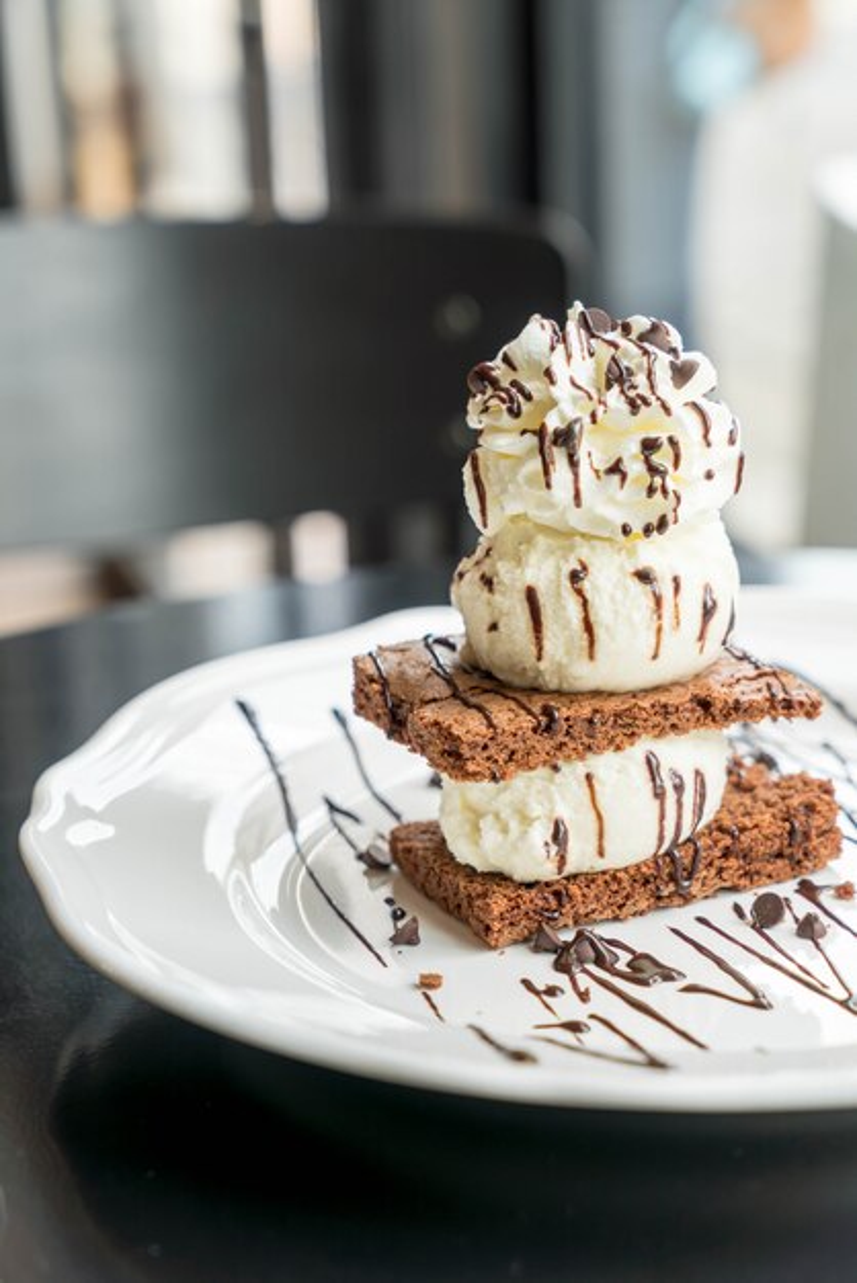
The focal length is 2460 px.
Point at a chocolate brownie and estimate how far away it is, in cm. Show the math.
Location: (548, 720)
Edge pixels: (355, 708), (819, 704)
Apparent size = √((819 − 355)² + (708 − 704)²) = 464 px
Real size ≈ 9.7 cm
Distance from the camera = focal length × real size / apparent size = 2460 × 9.7 / 464 = 51.4 cm
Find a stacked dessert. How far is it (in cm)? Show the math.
Location: (595, 654)
Edge pixels: (595, 310), (595, 919)
Apparent size = 919 − 310 = 609 px
Real size ≈ 12.9 cm
Distance from the camera = focal length × real size / apparent size = 2460 × 12.9 / 609 = 52.1 cm
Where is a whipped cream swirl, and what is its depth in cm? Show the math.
Location: (599, 429)
Edge pixels: (468, 423), (739, 437)
Apparent size = √((739 − 468)² + (437 − 423)²) = 271 px
Real size ≈ 5.7 cm
Distance from the camera = focal length × real size / apparent size = 2460 × 5.7 / 271 = 51.7 cm
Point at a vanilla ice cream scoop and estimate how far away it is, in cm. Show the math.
Location: (587, 810)
Edge pixels: (447, 843), (724, 777)
Apparent size = √((724 − 447)² + (843 − 777)²) = 285 px
Real size ≈ 6.0 cm
Distance from the camera = focal length × real size / apparent size = 2460 × 6.0 / 285 = 51.8 cm
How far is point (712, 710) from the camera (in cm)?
51.9
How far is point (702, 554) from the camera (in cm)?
52.7
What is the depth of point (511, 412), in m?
0.52
